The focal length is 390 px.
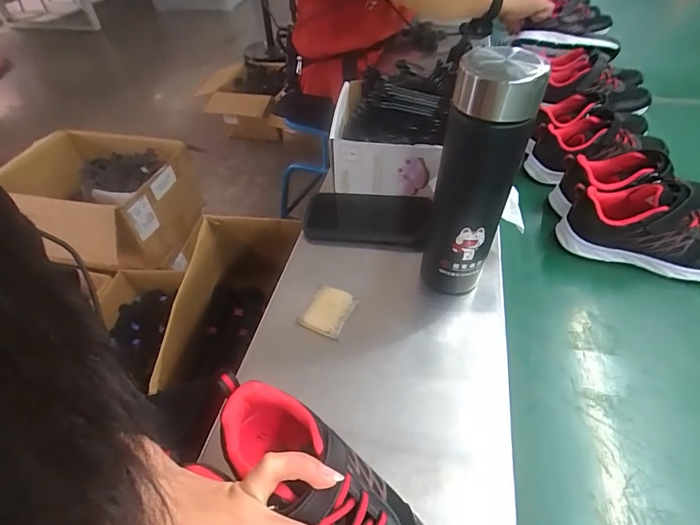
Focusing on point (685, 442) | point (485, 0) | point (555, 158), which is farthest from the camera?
point (485, 0)

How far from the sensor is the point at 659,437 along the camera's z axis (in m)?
0.34

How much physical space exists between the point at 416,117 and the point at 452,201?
6.05 inches

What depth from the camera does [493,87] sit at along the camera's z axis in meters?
0.27

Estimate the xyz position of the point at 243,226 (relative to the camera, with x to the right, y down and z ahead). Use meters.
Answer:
(-0.244, -0.081, 0.879)

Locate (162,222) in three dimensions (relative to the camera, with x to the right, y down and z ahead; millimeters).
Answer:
(-546, -114, 1123)

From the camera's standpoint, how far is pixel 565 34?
0.75 meters

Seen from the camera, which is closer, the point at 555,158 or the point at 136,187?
the point at 555,158

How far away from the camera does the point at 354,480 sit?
249 millimetres

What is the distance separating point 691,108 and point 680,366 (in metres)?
0.53

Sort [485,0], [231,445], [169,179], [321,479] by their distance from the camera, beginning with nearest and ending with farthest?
1. [321,479]
2. [231,445]
3. [485,0]
4. [169,179]

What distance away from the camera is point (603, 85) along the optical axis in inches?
26.28

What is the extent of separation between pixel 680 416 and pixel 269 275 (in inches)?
30.77

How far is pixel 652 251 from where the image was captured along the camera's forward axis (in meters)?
0.45

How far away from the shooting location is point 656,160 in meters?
0.49

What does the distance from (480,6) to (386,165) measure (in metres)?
0.50

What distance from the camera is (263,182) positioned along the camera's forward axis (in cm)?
172.8

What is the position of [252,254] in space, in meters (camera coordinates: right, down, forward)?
(-0.235, -0.020, 0.927)

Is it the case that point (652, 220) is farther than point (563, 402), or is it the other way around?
point (652, 220)

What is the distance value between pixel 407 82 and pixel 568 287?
1.096 feet

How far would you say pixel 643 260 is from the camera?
0.46 metres

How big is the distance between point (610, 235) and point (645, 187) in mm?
72

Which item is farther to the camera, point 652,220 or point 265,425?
point 652,220
